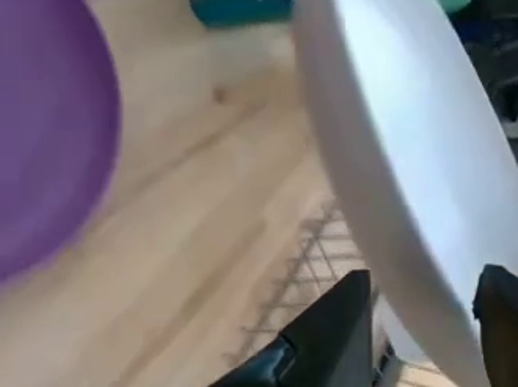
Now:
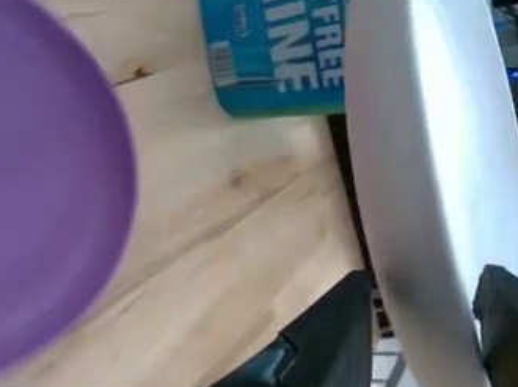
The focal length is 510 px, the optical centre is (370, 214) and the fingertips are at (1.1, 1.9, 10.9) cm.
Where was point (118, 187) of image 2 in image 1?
[102, 105]
